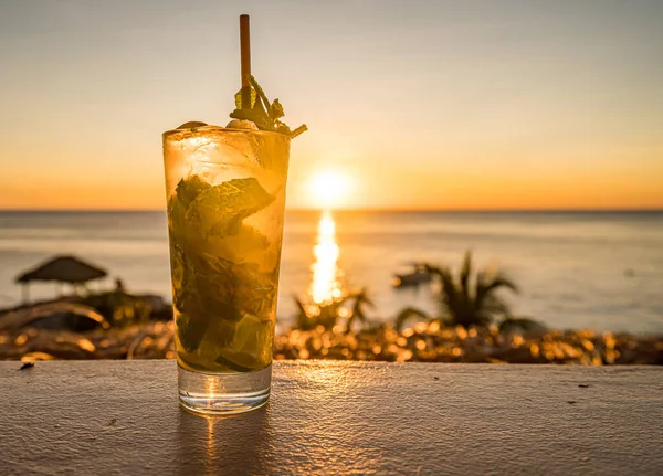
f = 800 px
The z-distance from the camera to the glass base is 499 mm.
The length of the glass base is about 56 mm.
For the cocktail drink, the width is 70 mm.
